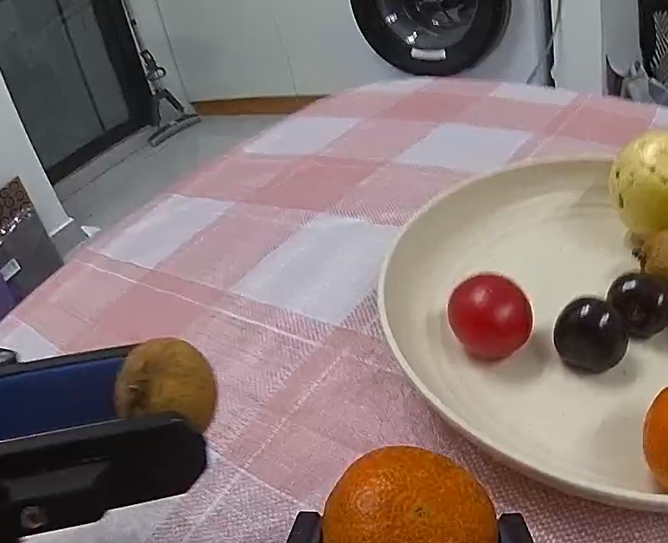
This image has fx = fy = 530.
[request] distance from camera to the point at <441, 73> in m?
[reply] 1.37 metres
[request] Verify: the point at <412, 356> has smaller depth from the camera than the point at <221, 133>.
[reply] yes
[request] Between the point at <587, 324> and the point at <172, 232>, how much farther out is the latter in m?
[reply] 0.19 metres
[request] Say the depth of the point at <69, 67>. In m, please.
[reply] 2.10 metres
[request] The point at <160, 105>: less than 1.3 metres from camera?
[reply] no
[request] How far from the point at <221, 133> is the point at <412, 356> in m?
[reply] 2.24 metres
